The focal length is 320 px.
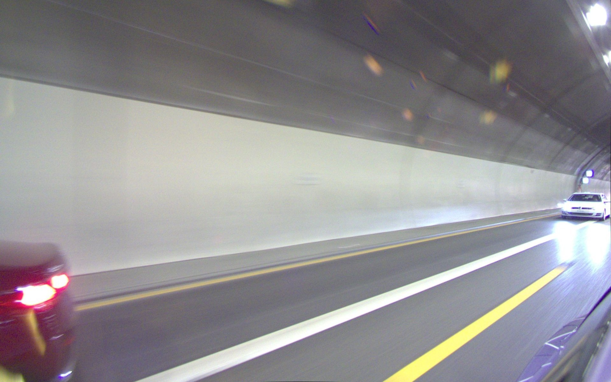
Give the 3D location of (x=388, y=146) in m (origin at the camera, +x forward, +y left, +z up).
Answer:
(10.94, -3.01, 1.37)

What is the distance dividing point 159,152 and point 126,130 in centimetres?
70

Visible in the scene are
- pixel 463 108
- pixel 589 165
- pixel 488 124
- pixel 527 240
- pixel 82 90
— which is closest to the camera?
pixel 82 90

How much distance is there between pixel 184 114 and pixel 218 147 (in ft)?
3.30

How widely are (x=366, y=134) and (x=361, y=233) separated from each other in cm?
302

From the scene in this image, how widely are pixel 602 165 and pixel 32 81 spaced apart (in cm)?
5195

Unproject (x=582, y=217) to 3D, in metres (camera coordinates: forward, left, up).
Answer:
(17.05, -15.17, -1.58)

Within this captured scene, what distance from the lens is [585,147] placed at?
27288 mm

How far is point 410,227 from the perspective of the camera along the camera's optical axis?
1173cm

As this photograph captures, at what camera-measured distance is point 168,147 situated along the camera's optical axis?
638 cm

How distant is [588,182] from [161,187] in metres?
47.0

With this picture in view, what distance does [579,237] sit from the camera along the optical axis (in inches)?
397

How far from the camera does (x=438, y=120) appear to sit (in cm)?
1209

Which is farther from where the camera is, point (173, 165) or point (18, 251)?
point (173, 165)

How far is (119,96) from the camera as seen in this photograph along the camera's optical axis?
5603 millimetres

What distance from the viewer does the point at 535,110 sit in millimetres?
16299

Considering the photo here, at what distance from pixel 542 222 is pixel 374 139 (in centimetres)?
983

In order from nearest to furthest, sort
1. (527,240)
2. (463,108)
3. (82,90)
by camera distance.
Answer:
(82,90) → (527,240) → (463,108)

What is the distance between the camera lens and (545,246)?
8.41 metres

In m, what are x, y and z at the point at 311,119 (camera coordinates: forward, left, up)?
(8.48, -0.26, 1.74)

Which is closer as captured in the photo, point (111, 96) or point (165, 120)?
point (111, 96)

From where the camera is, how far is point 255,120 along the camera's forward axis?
24.5 ft

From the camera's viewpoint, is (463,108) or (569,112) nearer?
(463,108)
